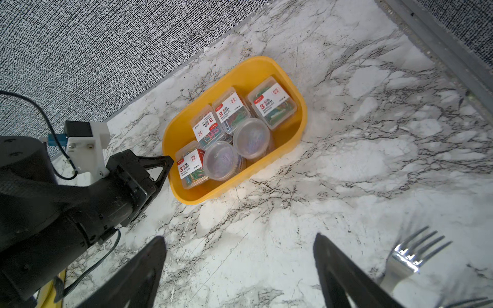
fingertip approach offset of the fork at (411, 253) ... 69mm.
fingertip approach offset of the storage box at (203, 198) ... 147mm.
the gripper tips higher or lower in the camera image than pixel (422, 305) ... Higher.
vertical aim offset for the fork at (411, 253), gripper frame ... Down 105mm.
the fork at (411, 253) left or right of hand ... Right.
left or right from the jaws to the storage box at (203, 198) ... Left.
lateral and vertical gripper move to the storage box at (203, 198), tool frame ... Left 60mm; down 97mm.
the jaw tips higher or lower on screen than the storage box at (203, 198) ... Lower.
